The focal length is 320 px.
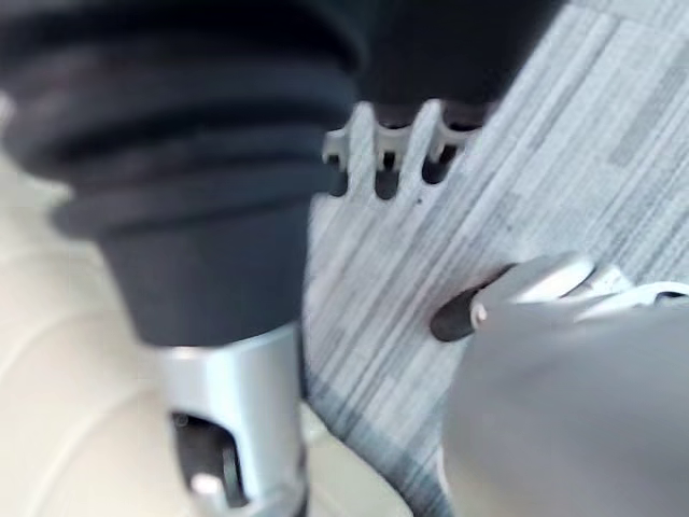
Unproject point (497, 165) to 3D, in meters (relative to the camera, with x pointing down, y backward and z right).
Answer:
(-0.177, -0.556, 0.278)

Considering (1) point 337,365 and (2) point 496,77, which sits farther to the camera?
(1) point 337,365

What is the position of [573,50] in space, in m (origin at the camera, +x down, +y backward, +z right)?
(-0.358, -0.525, 0.389)

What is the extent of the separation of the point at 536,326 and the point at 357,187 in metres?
0.491

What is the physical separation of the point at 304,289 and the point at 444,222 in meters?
0.568

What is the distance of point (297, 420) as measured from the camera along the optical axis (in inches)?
2.47

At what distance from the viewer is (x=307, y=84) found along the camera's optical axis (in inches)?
1.84

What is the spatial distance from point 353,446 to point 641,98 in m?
0.746

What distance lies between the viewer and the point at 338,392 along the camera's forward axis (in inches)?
25.24

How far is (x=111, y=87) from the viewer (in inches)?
1.46

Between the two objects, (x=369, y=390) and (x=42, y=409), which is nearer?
(x=42, y=409)

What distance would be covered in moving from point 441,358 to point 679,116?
0.502 metres

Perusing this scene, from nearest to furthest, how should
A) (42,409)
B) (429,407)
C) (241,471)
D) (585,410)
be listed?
(241,471)
(585,410)
(42,409)
(429,407)

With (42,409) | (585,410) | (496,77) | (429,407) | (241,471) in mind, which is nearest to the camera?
(241,471)

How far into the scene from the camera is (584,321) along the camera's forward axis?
21.0 centimetres

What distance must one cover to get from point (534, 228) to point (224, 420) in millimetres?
578

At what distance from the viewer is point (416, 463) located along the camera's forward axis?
0.568 m

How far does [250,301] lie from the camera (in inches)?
1.98

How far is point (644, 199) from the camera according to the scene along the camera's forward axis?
468 millimetres

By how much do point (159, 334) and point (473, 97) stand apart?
0.093 m

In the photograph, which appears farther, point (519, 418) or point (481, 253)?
point (481, 253)

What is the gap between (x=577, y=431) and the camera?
150 millimetres

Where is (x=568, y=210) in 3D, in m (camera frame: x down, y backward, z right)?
(-0.091, -0.506, 0.364)
